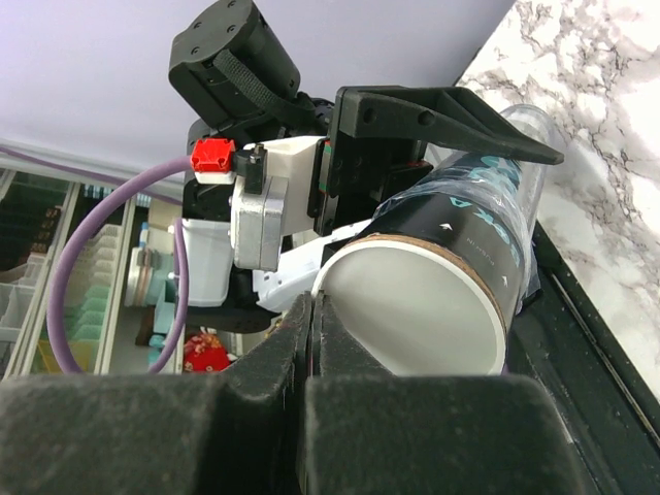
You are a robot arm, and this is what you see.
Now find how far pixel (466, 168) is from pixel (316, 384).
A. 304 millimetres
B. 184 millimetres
B.

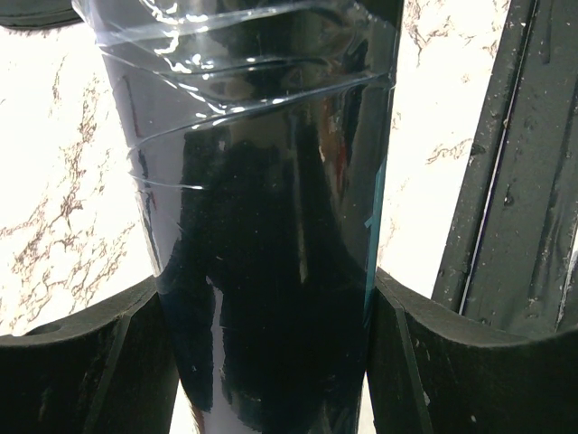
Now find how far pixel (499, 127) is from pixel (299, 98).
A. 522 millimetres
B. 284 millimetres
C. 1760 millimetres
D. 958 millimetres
B.

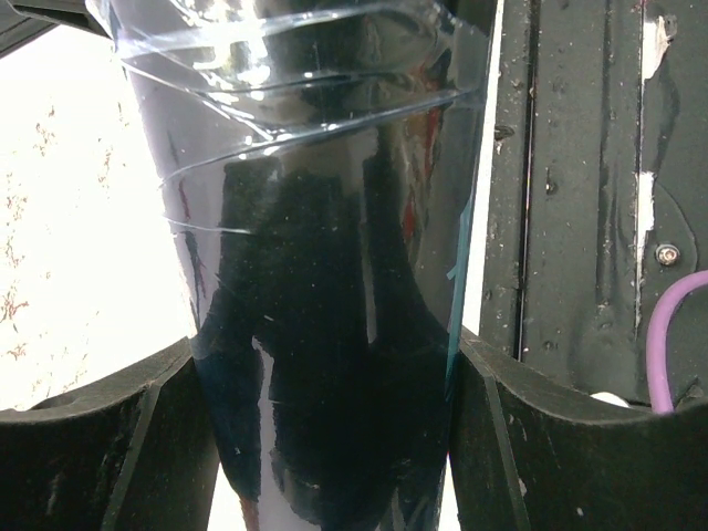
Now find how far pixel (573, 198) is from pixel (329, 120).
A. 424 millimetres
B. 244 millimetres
B.

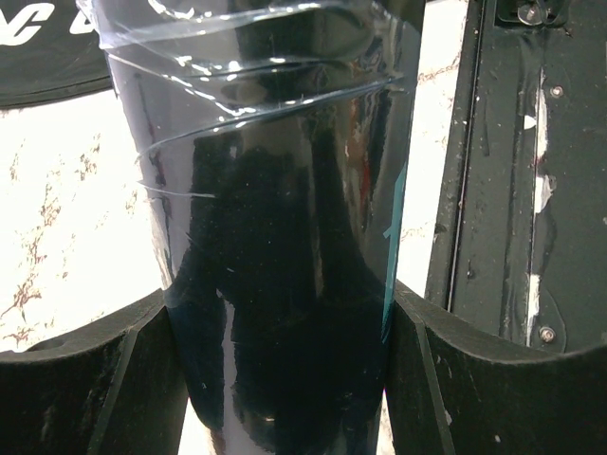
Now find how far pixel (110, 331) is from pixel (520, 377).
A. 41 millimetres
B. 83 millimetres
B.

